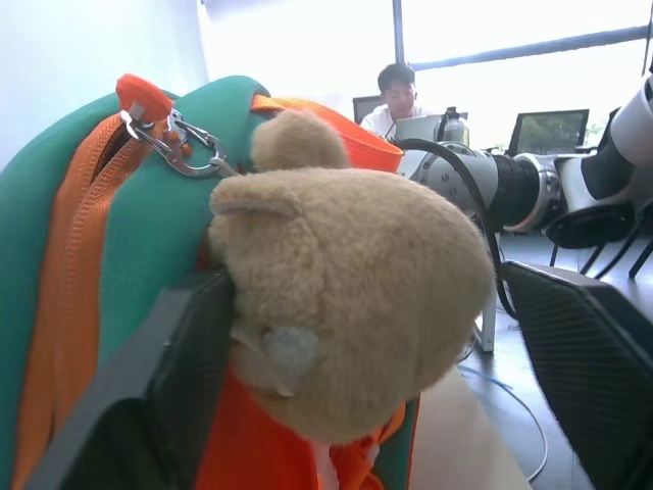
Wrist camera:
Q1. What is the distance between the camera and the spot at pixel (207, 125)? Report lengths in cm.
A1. Depth: 11.4 centimetres.

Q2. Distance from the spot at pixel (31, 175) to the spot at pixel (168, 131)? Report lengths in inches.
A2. Estimated: 1.4 inches.

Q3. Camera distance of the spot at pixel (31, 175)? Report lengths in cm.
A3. Around 10.1 centimetres.

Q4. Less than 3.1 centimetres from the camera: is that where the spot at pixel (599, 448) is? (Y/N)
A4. N

